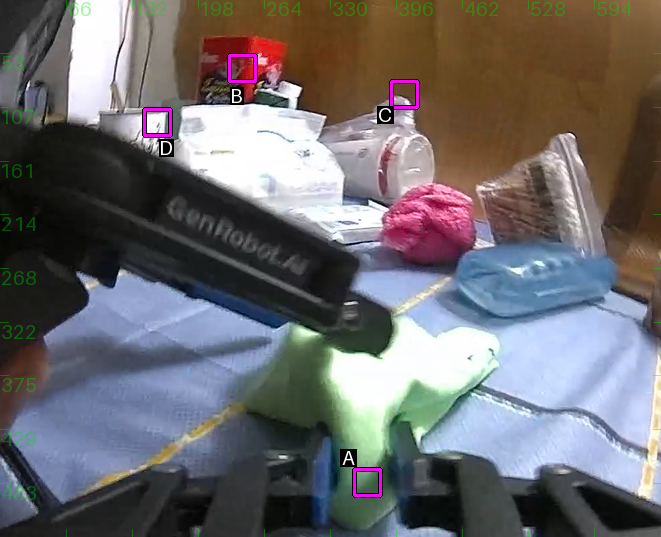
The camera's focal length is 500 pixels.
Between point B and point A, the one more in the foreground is point A.
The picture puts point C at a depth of 0.578 m.
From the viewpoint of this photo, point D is 0.549 m away.
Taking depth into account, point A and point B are 0.558 m apart.
